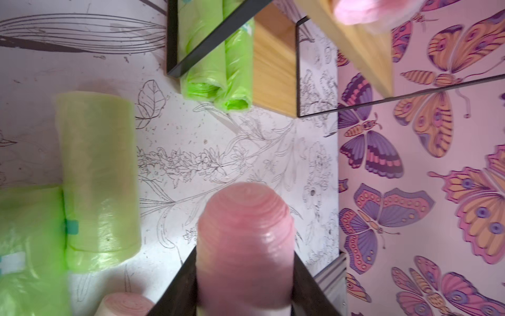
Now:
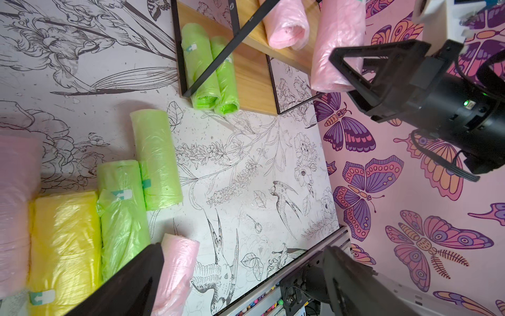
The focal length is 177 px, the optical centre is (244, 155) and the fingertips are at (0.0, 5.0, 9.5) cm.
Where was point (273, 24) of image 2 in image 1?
out of view
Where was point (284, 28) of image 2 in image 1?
out of view
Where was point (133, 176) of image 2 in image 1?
[35, 222]
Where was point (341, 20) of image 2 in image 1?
out of view
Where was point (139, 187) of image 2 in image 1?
[55, 234]
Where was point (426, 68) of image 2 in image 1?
out of view
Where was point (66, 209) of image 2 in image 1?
out of view
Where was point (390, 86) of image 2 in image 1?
out of view
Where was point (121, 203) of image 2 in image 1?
out of view
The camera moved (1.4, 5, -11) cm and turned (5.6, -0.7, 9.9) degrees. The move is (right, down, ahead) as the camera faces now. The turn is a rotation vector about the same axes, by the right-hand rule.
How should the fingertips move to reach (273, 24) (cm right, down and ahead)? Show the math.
In image 1: out of view, so can't triangulate
Depth by eye ~ 21.6 cm
Right of the camera ~ 3.6 cm
Down from the camera ~ -14.9 cm
Offset = (right, down, depth) - fingertips = (3.6, -14.9, 21.6) - (0.0, 5.0, 9.5) = (3.6, -19.9, 12.1) cm
Between the fingers? no
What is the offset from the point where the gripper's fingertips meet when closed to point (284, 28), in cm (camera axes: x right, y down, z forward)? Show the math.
In image 1: out of view, so can't triangulate
Depth by eye ~ 22.2 cm
Right of the camera ~ 5.0 cm
Down from the camera ~ -14.8 cm
Offset = (right, down, depth) - fingertips = (5.0, -14.8, 22.2) - (0.0, 5.0, 9.5) = (5.0, -19.8, 12.7) cm
Between the fingers? no
